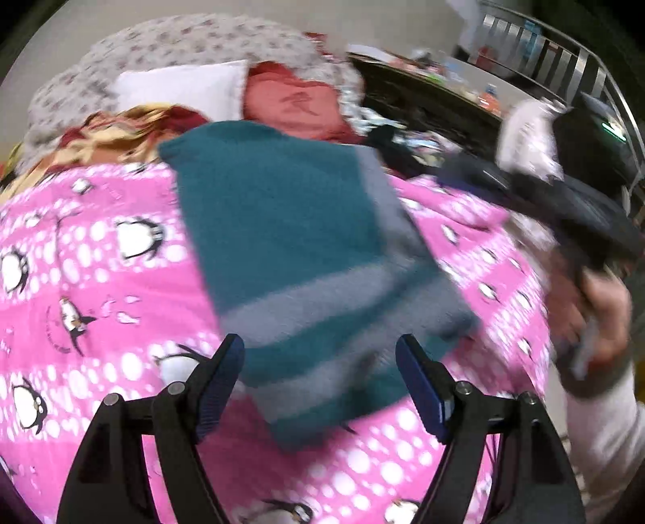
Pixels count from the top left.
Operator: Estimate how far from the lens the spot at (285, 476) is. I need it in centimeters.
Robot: 13.1 cm
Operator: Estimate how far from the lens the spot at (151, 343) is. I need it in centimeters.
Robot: 15.5 cm
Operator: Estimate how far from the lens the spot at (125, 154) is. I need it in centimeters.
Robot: 38.5 cm
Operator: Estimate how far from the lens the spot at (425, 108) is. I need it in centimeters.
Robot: 82.5 cm
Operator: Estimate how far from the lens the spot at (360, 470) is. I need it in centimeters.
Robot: 14.7 cm
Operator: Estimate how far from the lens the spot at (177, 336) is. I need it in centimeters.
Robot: 17.0 cm
